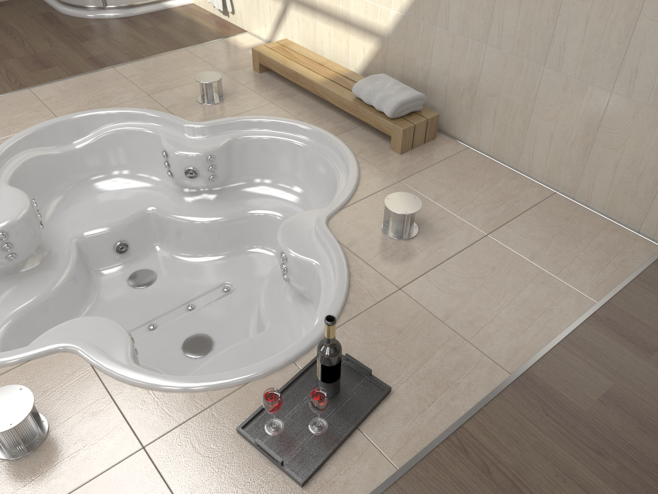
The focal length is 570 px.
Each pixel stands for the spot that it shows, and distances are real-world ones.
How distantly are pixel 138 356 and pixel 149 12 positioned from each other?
2871 millimetres

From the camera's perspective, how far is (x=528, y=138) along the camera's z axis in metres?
2.58

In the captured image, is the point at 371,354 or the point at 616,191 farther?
the point at 616,191

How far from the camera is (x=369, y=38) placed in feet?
10.2

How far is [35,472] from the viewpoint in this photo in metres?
1.51

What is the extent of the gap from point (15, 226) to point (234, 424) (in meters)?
1.46

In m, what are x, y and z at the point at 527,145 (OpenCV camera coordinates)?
(0.91, -0.46, 2.60)

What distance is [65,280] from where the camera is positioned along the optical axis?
2665 mm

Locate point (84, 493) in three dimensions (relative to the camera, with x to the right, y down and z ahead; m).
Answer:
(-0.63, 0.63, 1.47)

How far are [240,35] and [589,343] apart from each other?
3.13 meters

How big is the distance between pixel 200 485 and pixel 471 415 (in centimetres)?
78

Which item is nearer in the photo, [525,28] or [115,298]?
[525,28]

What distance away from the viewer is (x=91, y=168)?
3.14 metres

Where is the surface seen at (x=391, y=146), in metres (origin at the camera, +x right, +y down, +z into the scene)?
(0.31, -0.49, 2.81)

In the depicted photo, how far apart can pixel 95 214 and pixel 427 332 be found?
1976 mm

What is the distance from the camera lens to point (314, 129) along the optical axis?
2924mm

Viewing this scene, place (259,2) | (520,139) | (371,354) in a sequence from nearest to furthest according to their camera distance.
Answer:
(371,354) → (520,139) → (259,2)

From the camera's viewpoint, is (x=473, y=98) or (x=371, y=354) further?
(x=473, y=98)

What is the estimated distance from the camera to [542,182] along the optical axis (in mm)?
2616

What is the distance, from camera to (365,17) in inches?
121

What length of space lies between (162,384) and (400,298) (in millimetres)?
847

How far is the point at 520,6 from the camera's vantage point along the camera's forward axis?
92.6 inches

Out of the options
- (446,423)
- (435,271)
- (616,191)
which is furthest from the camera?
(616,191)
